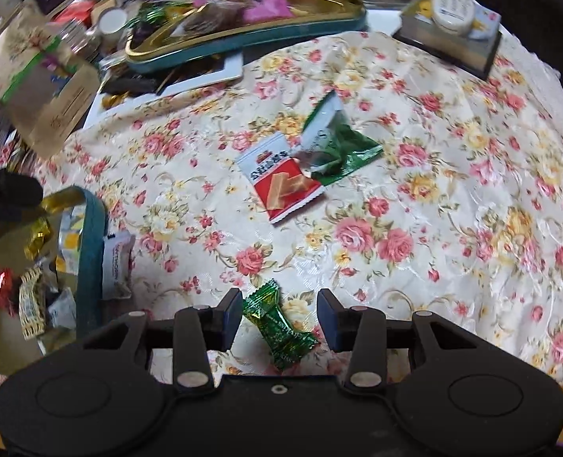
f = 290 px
Along the camera's viewing axis, the spot at pixel <216, 32> is 26.5 centimeters out.
In this image, the depth of the green candy near <280, 330> is roughly 18.6 centimeters.
The spot at pixel <432, 267> appears at a camera distance of 19.4 centimeters.
The spot at pixel <170, 75> lies at roughly 29.7 centimeters from the camera.
The distance separating the spot at pixel <216, 32> and the green candy near <280, 330> is roughly 29.8 centimeters.
The depth at the spot at pixel <216, 318> is 9.7 centimeters.
The straight-line distance between the spot at pixel <479, 244> and the spot at pixel <505, 308> is 5.5 centimeters.
